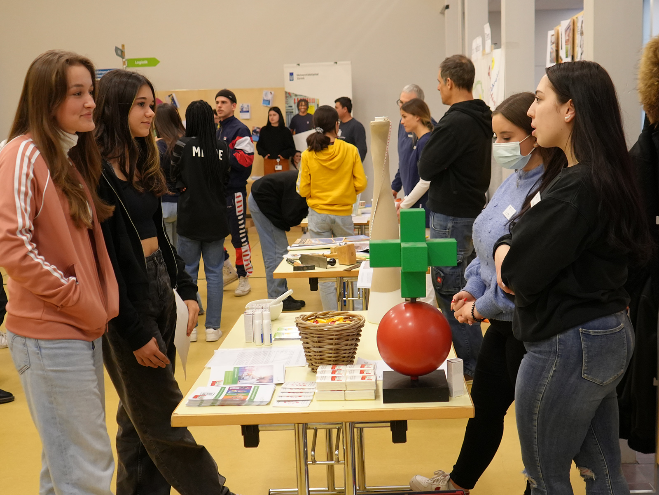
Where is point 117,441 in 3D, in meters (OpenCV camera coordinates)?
(-0.74, 0.68, 2.08)

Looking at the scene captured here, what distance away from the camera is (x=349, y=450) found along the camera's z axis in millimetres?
1751

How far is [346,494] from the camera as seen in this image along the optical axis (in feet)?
5.73

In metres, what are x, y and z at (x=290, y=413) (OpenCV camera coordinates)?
(-0.10, 0.42, 1.51)

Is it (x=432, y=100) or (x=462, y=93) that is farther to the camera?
(x=432, y=100)

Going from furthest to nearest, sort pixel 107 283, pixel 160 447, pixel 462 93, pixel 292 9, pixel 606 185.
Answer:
pixel 292 9 → pixel 462 93 → pixel 160 447 → pixel 107 283 → pixel 606 185

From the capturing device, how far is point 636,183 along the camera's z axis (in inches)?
56.1

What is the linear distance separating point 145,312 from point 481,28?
19.8ft

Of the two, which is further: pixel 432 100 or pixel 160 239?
pixel 432 100

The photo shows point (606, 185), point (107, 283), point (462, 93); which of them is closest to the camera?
point (606, 185)

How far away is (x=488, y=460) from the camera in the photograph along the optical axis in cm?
208

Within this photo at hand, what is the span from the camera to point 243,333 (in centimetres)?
217

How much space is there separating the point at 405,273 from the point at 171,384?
0.91 m

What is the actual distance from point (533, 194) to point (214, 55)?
8.51 m

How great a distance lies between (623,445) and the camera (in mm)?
2545

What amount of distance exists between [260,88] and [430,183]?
6.22m

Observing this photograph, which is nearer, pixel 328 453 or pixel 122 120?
pixel 122 120

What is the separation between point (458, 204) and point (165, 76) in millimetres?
7344

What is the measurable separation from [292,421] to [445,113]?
2.28 meters

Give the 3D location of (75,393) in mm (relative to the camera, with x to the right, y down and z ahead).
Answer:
(-632, 363, 1485)

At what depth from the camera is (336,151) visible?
421 cm

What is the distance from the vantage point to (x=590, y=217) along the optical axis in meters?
1.34

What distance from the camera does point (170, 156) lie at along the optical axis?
4.11 metres
